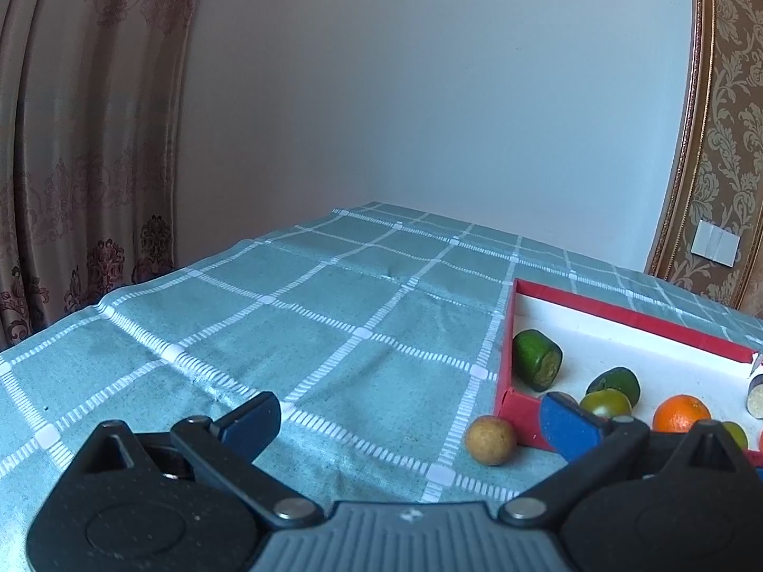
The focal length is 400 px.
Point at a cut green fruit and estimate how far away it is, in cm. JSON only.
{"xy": [538, 359], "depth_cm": 25.1}
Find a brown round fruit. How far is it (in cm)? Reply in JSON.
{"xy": [491, 438], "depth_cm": 18.5}
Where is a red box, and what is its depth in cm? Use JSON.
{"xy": [517, 407], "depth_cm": 20.0}
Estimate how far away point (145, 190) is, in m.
0.815
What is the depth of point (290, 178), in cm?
88.8
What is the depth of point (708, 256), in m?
0.819
